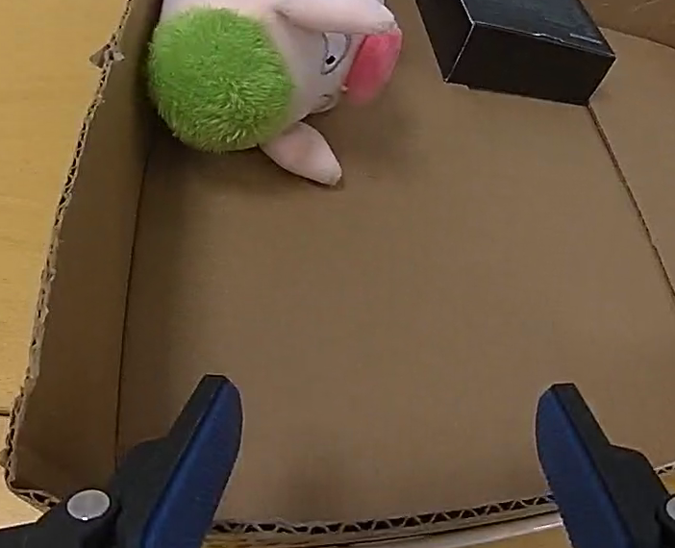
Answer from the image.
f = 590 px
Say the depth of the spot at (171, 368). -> Around 21 centimetres
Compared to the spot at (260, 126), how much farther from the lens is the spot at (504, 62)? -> Around 9 centimetres
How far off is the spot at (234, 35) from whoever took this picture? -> Around 20 centimetres
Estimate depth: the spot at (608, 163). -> Around 32 centimetres
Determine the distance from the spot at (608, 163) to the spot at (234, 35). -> Around 23 centimetres
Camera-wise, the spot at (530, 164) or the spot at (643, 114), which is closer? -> The spot at (530, 164)
